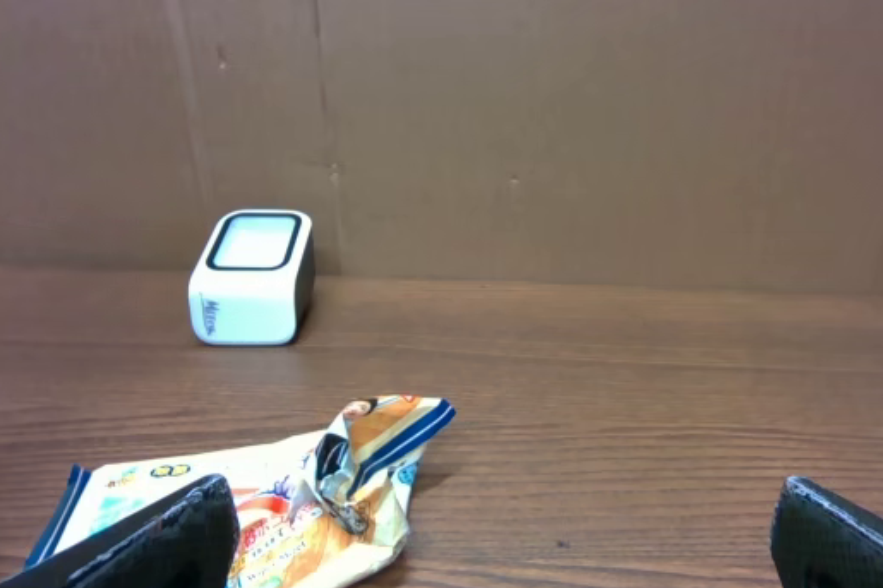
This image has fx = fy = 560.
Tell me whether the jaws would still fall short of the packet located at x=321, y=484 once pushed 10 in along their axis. no
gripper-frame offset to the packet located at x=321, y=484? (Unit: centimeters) Go 9.0 cm left, 12.5 cm down and 14.0 cm forward.
